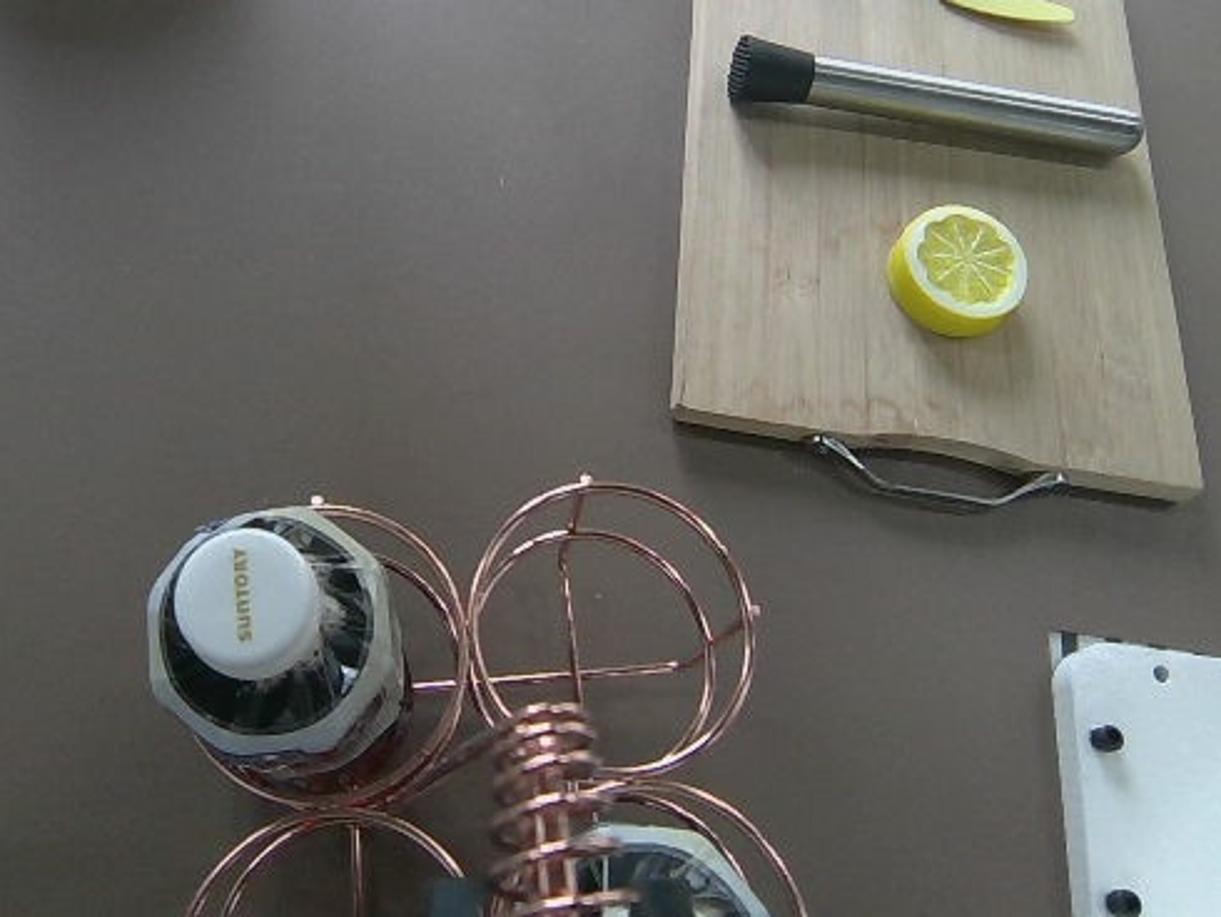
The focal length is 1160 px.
> Say the depth of the white cap. Report lengths in inches.
12 inches.
